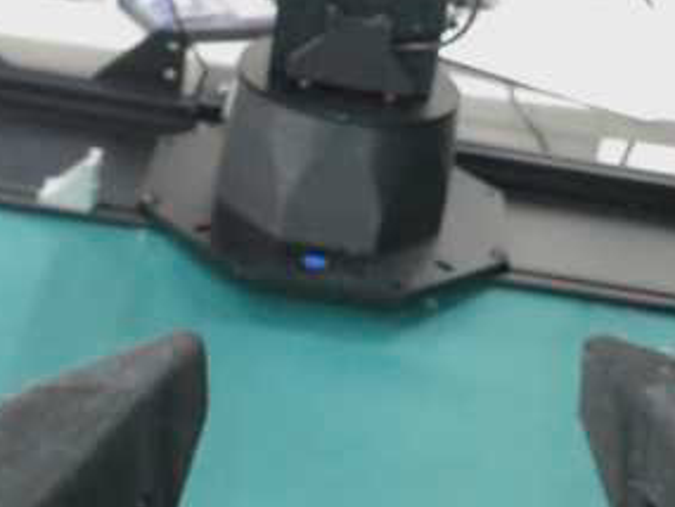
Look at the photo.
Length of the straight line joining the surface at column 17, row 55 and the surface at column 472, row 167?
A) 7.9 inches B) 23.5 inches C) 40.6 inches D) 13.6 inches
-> D
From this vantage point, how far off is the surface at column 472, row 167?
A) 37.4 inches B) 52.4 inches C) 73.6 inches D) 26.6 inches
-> A
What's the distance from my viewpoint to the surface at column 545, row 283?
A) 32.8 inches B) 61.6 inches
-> A
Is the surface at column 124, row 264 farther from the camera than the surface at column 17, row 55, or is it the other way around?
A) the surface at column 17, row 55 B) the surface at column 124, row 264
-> A
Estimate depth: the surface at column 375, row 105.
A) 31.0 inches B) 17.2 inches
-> A
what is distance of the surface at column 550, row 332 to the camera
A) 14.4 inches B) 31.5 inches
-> B
